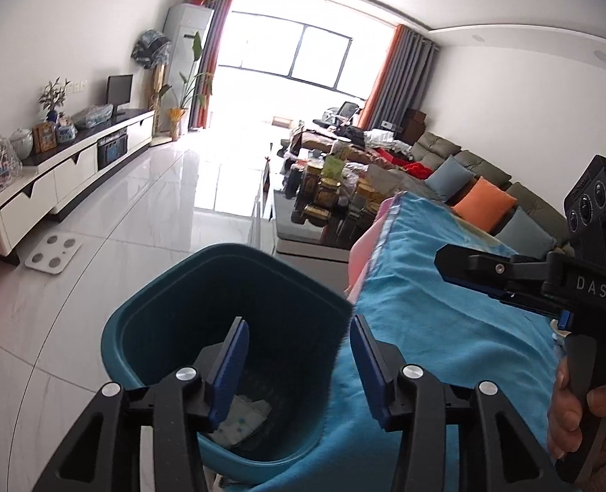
Input: Could you estimate how far point (x=130, y=62) is from the camera, in cm? Tell me briefly.
Output: Somewhere near 178.3cm.
Input: What's the camera's distance to point (x=332, y=437), in cm? Tell me briefly.
Output: Around 11.3cm.
Input: Tell me the distance from the viewpoint to the blue cloth @ (x=447, y=322). [cm] Tell me briefly.
Output: Roughly 19.4cm from the viewpoint.
Input: Is point (x=150, y=170) nearer than 300cm to the camera or not?
Output: Yes.
Input: depth check: point (x=447, y=397) beyond point (x=479, y=375)?
Output: No.
Input: How much distance separates the camera from point (x=377, y=303), in cm? Answer in a sentence.
Output: It's roughly 20.0cm from the lens.
Input: what is distance between the blue cloth @ (x=447, y=322) and point (x=377, y=303)
[cm] Answer in a sentence.
Output: I'd say 6.7cm.
Input: What depth does the camera see point (x=140, y=126) at, in cm? Answer in a sentence.
Output: Point (x=140, y=126) sits about 200.3cm away.
